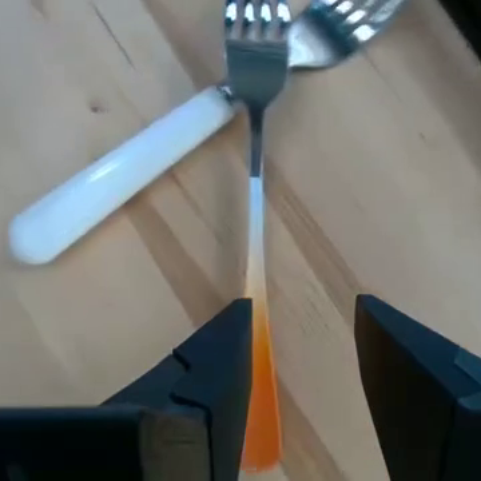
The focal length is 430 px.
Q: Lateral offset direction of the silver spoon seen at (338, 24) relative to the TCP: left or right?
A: My answer: right.
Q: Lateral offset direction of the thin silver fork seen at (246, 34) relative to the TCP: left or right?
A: My answer: left.
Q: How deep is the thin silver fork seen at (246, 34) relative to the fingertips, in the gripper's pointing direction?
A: Approximately 6.6 centimeters.
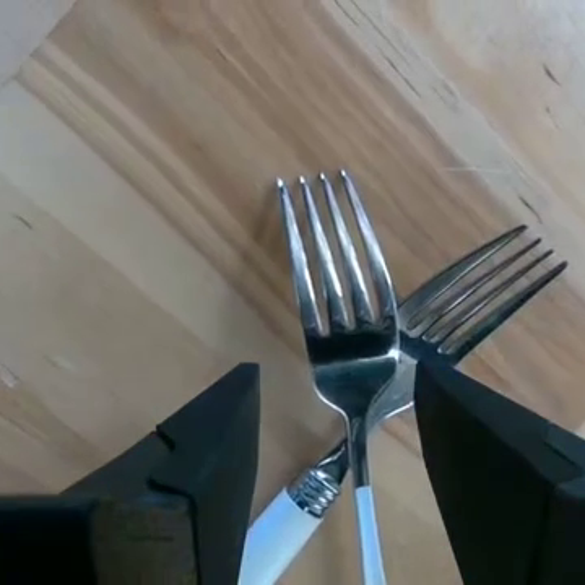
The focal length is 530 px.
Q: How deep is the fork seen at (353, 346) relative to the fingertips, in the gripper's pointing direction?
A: Approximately 1.7 centimeters.
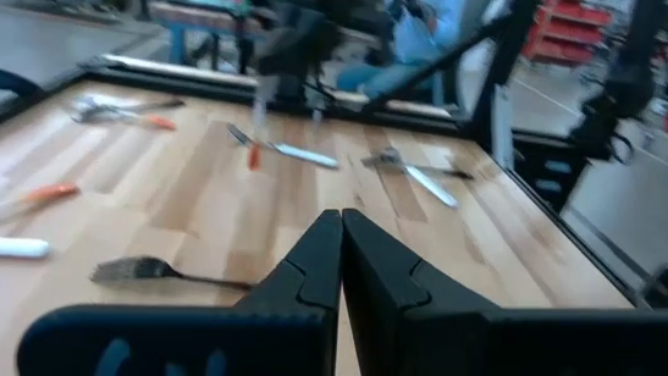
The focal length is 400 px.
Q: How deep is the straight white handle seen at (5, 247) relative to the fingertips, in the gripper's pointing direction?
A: Approximately 17.5 centimeters.
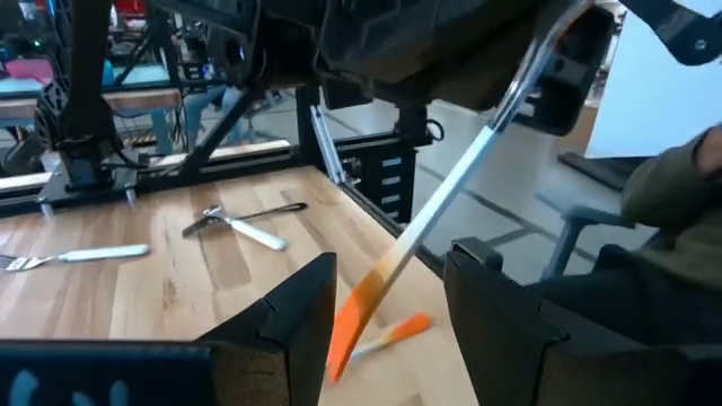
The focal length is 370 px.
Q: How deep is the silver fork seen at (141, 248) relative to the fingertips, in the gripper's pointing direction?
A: Approximately 30.1 centimeters.
